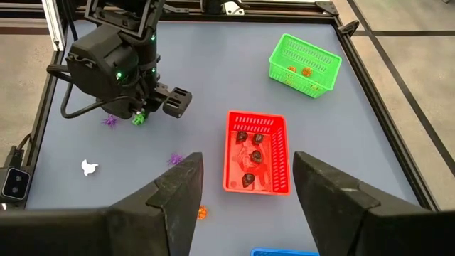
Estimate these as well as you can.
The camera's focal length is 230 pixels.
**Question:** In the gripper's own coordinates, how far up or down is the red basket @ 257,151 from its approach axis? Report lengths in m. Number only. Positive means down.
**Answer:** 0.148

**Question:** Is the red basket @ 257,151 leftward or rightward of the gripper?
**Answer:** right

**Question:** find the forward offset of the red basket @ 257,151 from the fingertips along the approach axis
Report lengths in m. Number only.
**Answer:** 0.317

